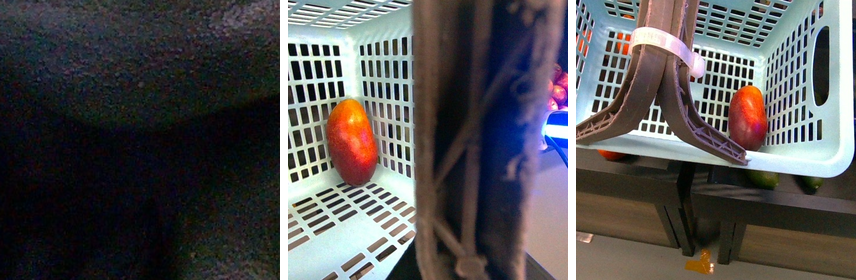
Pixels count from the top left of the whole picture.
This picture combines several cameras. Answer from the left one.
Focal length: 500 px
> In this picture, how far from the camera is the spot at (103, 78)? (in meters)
0.086 meters from the camera.
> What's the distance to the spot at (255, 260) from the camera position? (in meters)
About 0.077 meters from the camera.
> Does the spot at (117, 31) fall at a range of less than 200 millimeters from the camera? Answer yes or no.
yes
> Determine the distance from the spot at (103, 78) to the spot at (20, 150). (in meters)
Roughly 0.048 meters.
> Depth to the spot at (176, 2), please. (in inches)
Depth: 3.2 inches.
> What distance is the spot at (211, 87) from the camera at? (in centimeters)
8.5 centimeters, roughly.
